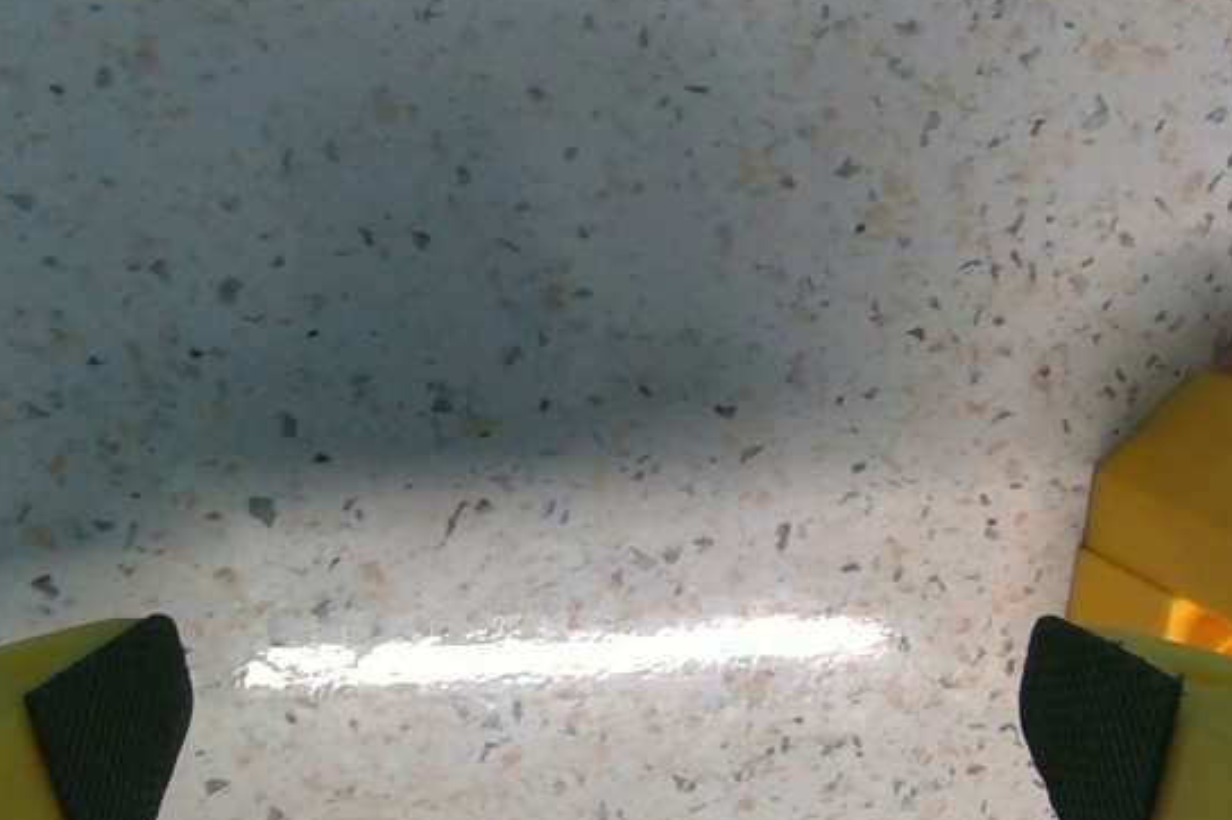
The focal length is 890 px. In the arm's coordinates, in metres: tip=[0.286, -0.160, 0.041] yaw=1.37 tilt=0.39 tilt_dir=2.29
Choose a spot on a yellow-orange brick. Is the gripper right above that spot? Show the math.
Yellow-orange brick: at (1224, 494)
Spot straight below the gripper: (552, 555)
Error right in the picture ≈ 0.090 m
Error up in the picture ≈ 0.008 m
Picture right, in the arm's axes = (cos(yaw), sin(yaw)) = (cos(1.37), sin(1.37)) = (0.199, 0.980)
Picture up, in the arm's axes = (-sin(yaw), cos(yaw)) = (-0.980, 0.199)
Move = error right · picture right + error up · picture up = 0.090 · (0.199, 0.980) + 0.008 · (-0.980, 0.199) = (0.010, 0.090) m
Target = tip + move = (0.286, -0.160) + (0.010, 0.090) = (0.296, -0.070) m
Distance to move = √(0.010² + 0.090²) = 0.091 m
Lined up (within 0.02 m)? 0.091 ≥ 0.02, so no
